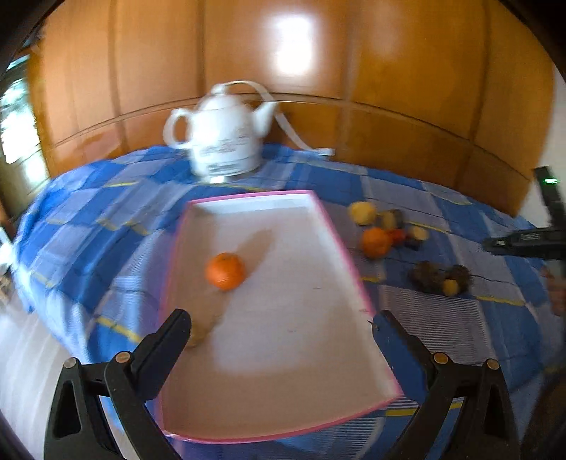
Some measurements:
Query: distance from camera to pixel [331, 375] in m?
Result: about 0.164 meters
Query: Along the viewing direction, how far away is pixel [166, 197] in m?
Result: about 0.366 meters
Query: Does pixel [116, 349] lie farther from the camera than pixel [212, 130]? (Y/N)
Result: N
